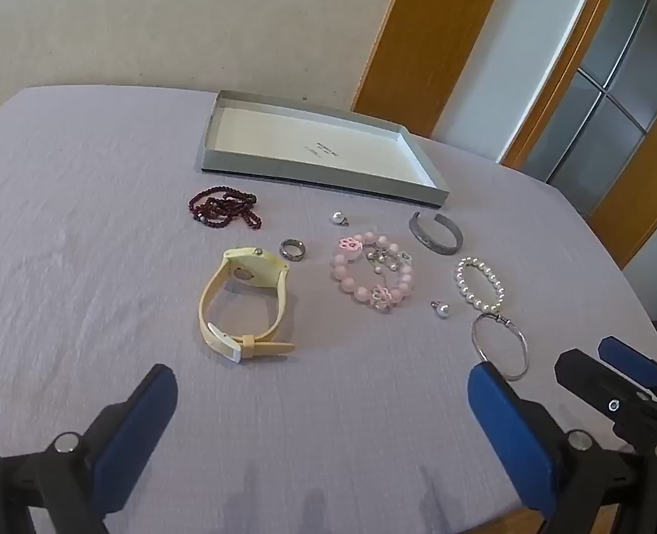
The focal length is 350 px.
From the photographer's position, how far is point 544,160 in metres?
1.07

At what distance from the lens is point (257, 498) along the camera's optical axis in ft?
0.54

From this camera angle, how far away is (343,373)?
23.7cm

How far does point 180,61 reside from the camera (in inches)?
18.32

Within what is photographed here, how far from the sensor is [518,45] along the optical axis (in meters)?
0.50

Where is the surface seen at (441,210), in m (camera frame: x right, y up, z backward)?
(0.147, 0.074, -0.439)

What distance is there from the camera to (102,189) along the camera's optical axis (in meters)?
0.28

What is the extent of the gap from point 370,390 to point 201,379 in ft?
0.37

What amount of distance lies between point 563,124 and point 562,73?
1.804 ft

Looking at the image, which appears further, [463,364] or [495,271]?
[495,271]

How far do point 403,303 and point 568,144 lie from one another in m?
1.18

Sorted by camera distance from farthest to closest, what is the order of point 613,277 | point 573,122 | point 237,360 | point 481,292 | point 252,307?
point 573,122
point 613,277
point 481,292
point 252,307
point 237,360

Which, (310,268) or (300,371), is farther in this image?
(310,268)

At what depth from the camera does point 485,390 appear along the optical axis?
0.316 feet

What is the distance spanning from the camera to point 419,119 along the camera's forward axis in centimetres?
59.4

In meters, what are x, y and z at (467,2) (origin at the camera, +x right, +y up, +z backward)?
(0.229, 0.434, -0.426)

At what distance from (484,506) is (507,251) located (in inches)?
12.92

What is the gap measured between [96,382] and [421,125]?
62.9 centimetres

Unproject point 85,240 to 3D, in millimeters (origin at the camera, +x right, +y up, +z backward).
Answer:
(-200, 22, -241)

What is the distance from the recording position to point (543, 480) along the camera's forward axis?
0.198 ft

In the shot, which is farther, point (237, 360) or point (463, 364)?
point (463, 364)

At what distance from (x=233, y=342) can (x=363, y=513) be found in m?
0.13

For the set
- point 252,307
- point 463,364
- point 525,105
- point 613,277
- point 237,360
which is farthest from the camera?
point 525,105
